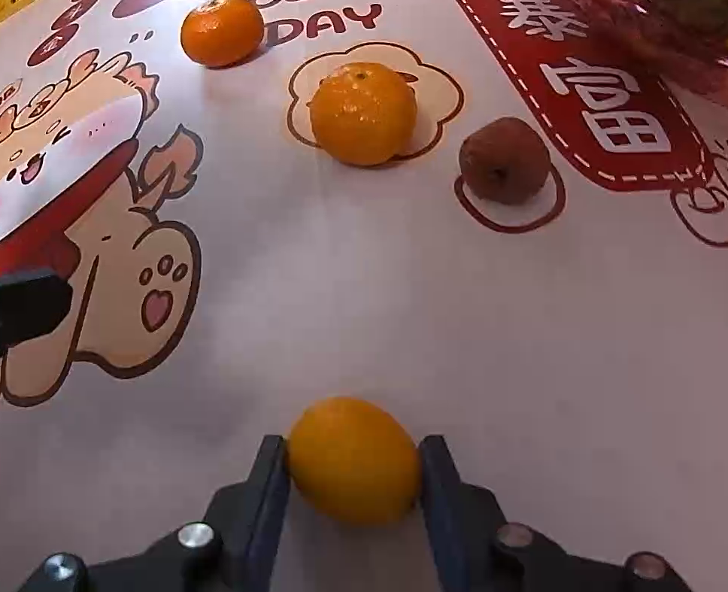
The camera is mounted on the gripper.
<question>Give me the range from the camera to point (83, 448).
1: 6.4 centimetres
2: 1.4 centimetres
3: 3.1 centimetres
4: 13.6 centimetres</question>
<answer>4</answer>
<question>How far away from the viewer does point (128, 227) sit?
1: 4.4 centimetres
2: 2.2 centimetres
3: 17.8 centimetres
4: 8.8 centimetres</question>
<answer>3</answer>
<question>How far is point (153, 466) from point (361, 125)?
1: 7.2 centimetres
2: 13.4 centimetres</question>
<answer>2</answer>
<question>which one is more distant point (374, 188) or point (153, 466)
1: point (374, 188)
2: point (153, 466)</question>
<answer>1</answer>
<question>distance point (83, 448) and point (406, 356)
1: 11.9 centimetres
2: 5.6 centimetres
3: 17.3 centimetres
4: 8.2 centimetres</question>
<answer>1</answer>
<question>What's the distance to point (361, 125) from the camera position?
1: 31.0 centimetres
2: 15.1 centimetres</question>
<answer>2</answer>
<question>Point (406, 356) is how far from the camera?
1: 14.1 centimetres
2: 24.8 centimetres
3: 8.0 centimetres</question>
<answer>1</answer>
